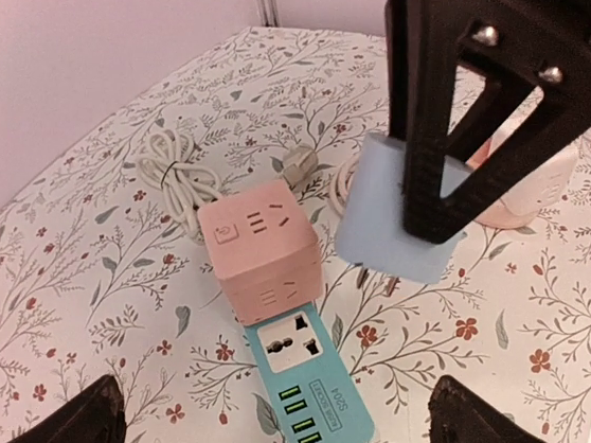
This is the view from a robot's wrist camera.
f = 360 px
Which lateral direction in the image, right or left, should the teal power strip be shifted to align with the gripper?
Left
What is the camera-frame offset (left/right, up/down, forward/back) of the teal power strip at (322, 413) relative to the pink socket cube at (261, 237)? I need it in inches.
Right by 1.4 inches / down by 3.9 inches / back by 0.6 inches
